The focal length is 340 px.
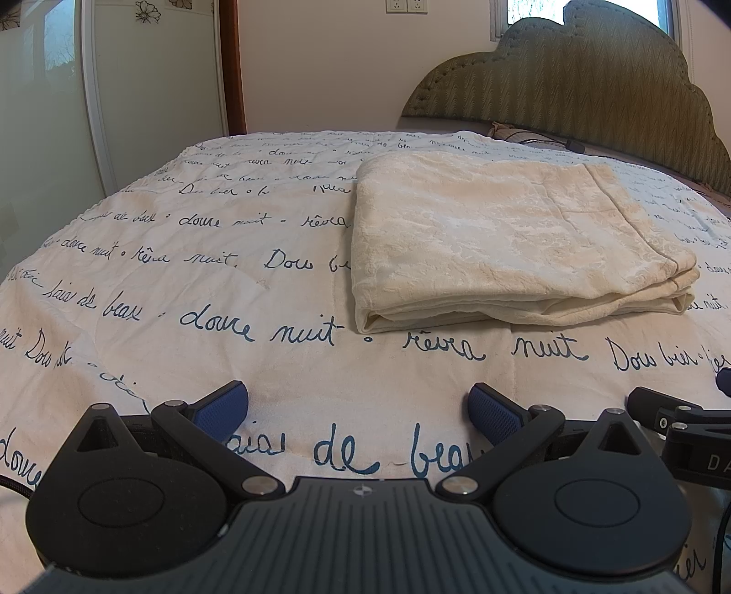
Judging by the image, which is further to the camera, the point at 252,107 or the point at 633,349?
the point at 252,107

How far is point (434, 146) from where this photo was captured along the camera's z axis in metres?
0.508

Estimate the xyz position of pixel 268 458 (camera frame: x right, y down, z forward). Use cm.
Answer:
(-3.4, 5.4, 11.2)

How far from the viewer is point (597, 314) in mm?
156

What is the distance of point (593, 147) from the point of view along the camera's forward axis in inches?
43.94

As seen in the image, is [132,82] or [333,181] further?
[132,82]

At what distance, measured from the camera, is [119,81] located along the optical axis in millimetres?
595

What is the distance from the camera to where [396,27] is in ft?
3.303

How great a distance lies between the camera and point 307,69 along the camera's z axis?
1154 mm

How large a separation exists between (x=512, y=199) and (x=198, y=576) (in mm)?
281

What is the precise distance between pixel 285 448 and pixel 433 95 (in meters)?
1.392

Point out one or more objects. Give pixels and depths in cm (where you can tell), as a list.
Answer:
- white bedspread [206,283]: 19.2 cm
- white wardrobe [45,91]

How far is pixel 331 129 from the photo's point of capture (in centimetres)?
131.2

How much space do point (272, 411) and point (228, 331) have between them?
0.180 ft

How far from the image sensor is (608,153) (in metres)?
1.106

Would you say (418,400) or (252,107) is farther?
(252,107)

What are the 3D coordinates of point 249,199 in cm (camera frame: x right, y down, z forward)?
(-10.6, -10.1, 29.6)

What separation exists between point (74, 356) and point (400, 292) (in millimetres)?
164
